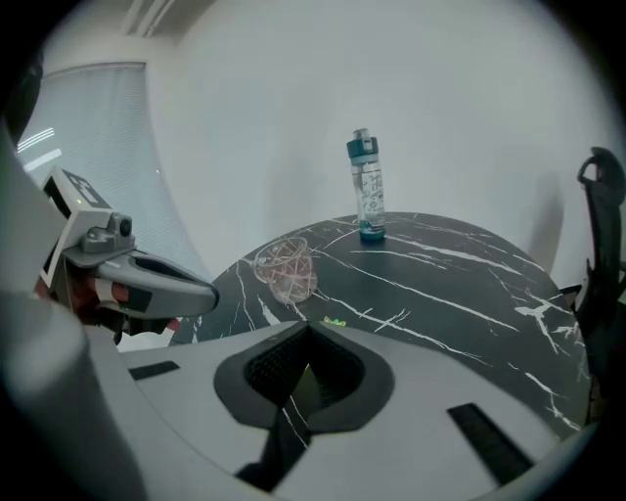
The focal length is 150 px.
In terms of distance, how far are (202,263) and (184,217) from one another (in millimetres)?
395

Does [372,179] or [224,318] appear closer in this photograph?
[224,318]

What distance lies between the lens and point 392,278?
24.0cm

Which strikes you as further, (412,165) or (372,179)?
(412,165)

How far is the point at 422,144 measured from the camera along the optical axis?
0.439 metres

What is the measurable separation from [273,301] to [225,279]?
0.691 ft

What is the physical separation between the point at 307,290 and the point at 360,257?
14.6cm

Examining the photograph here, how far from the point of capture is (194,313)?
101mm

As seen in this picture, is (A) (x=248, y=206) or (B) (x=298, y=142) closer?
(B) (x=298, y=142)

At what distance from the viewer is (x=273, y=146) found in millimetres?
610

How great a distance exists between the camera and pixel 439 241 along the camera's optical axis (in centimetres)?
29.1

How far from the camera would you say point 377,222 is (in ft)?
1.137

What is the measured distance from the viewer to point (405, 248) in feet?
1.006

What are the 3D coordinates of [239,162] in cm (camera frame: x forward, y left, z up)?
(66.7, 38.5, 45.6)

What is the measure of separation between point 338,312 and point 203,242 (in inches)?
45.97

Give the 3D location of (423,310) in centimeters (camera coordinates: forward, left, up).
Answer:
(16.8, -15.4, -8.6)

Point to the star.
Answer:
[335, 321]

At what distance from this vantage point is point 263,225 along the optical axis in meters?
0.819
